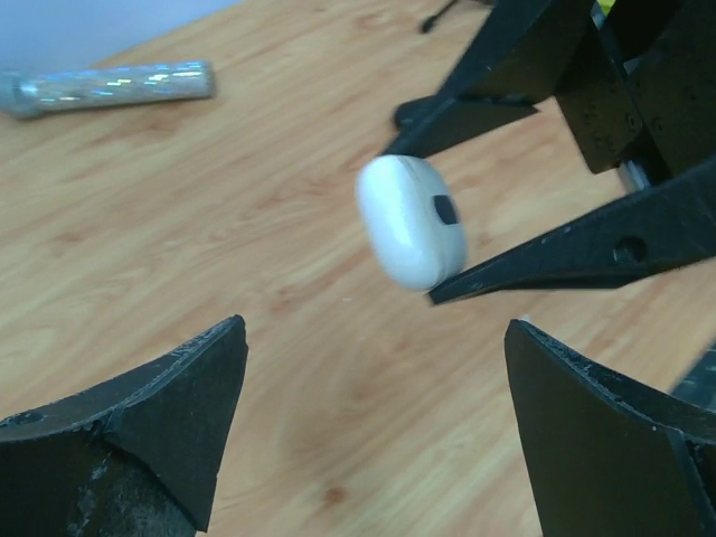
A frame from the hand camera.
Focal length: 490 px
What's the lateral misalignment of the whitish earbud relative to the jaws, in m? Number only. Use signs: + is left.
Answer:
-0.009
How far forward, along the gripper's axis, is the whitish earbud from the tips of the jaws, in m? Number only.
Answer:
0.051
